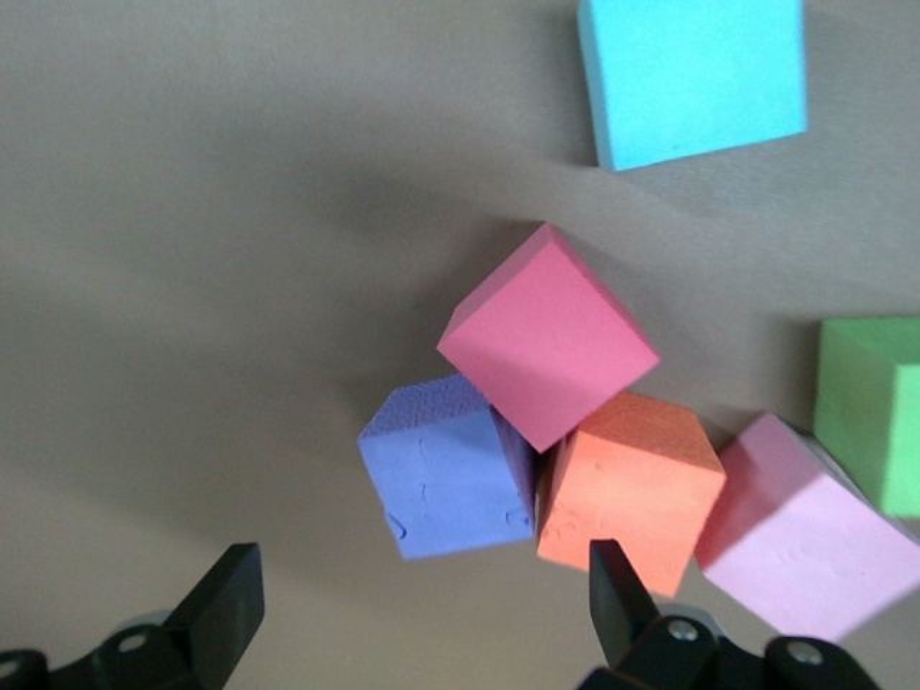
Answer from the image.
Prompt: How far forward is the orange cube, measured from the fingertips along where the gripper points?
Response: 4.8 cm

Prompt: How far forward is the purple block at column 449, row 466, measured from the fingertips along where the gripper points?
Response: 6.0 cm

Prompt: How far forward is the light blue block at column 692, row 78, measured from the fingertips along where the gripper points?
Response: 2.4 cm

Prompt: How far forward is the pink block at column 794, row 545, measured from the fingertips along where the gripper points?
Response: 4.3 cm

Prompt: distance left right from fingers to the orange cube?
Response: 7.7 cm right

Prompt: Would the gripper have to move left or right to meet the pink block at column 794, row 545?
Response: right

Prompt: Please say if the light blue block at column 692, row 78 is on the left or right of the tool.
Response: right

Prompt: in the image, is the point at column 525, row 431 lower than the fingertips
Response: no

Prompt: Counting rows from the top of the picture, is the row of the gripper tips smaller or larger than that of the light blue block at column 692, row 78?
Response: larger

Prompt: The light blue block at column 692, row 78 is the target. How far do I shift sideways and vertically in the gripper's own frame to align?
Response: 8.2 cm right and 14.2 cm up

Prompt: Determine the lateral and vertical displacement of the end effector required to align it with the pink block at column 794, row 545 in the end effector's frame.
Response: 13.8 cm right and 2.1 cm down

